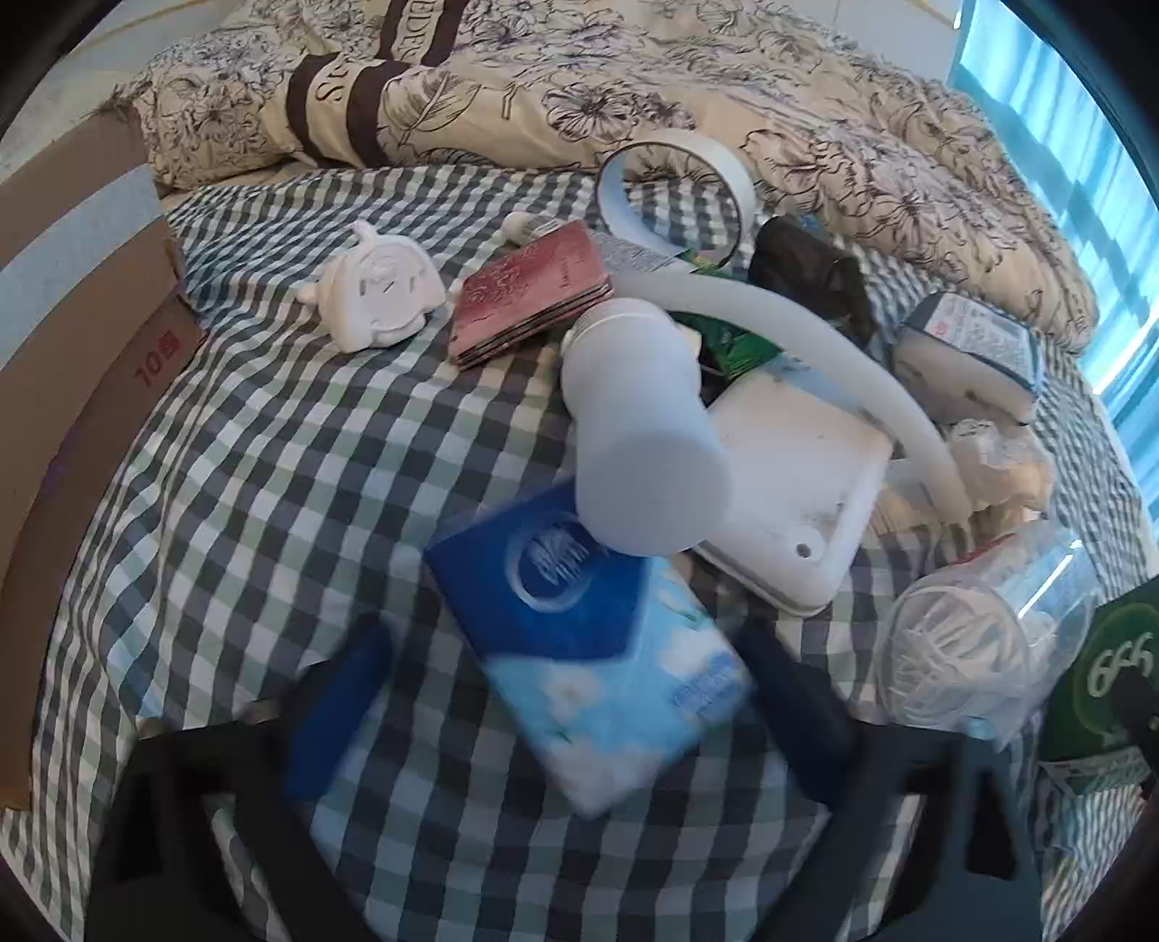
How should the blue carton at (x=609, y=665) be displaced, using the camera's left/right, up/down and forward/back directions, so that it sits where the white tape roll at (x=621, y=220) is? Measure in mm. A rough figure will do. 23 mm right, 190 mm up, 126 mm forward.
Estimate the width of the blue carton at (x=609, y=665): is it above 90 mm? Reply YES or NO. NO.
